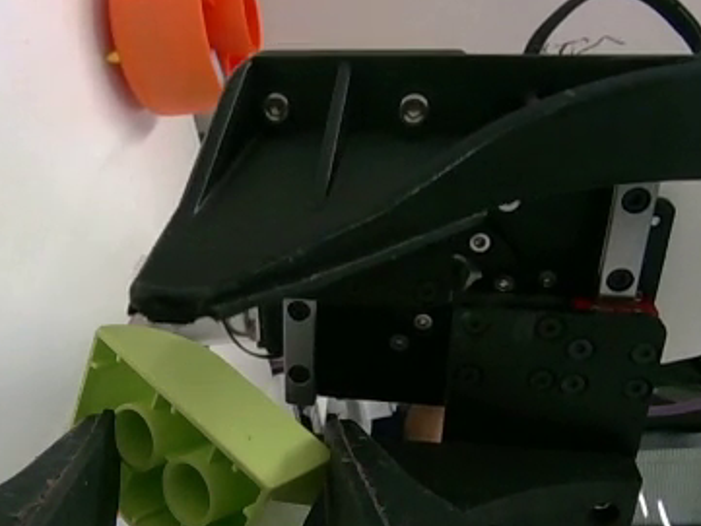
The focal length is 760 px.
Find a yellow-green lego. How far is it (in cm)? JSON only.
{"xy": [220, 474], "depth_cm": 13.1}
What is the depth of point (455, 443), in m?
0.205
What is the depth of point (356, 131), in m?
0.167
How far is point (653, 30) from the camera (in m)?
0.788
